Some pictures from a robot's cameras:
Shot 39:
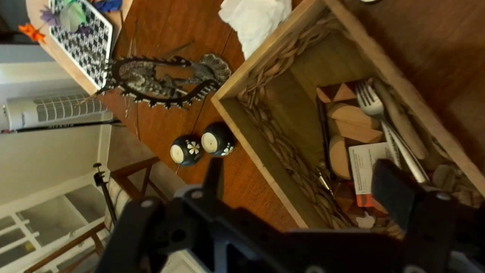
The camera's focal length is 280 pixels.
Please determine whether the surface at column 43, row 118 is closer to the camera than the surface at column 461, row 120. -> no
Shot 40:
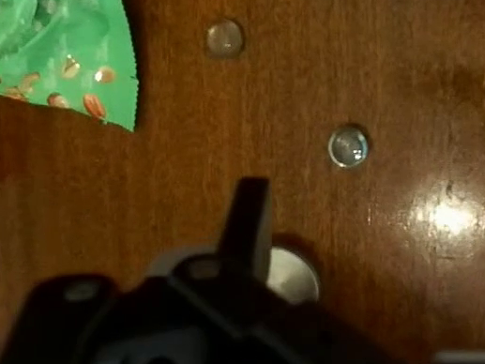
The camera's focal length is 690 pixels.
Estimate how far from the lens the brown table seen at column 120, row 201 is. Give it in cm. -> 37.2 centimeters
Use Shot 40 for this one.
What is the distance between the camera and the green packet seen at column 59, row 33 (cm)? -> 33.3 centimeters
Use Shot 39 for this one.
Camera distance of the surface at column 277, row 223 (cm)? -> 55.7 centimeters
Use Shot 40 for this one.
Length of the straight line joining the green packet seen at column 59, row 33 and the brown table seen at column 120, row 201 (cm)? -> 9.3 centimeters
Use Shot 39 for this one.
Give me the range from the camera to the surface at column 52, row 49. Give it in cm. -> 88.1 centimeters
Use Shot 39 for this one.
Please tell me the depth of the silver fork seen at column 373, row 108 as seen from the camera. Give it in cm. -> 36.8 centimeters
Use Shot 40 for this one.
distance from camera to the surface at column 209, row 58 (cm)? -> 33.2 centimeters
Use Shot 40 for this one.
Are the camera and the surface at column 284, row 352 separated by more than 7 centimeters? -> yes
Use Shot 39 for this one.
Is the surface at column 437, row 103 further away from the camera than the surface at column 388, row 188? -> yes
